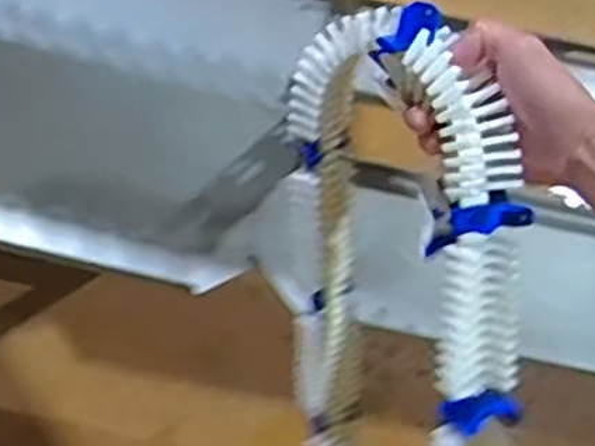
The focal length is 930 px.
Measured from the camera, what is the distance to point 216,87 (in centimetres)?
137.9

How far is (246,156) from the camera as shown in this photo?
1.327 metres

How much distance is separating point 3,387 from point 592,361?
1.123 m

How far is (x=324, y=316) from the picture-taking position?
0.818 metres

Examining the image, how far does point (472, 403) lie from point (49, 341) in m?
1.244

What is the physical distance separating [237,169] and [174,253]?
0.235 meters

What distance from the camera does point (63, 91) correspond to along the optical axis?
4.357 ft

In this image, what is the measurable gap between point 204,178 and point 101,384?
609 mm

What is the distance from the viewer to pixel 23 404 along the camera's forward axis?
1.756 meters

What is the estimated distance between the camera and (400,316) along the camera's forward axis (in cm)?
112.5

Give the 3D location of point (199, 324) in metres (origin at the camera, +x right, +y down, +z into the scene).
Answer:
(-0.184, 0.192, 1.745)

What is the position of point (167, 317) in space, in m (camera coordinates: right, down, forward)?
(-0.245, 0.178, 1.741)

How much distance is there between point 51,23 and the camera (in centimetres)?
137.6

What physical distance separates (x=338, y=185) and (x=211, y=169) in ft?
1.900

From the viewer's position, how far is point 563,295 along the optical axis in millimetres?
1129

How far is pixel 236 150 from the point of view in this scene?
4.360 ft

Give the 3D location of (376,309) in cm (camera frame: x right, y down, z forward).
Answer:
(9.5, 10.4, 111.8)
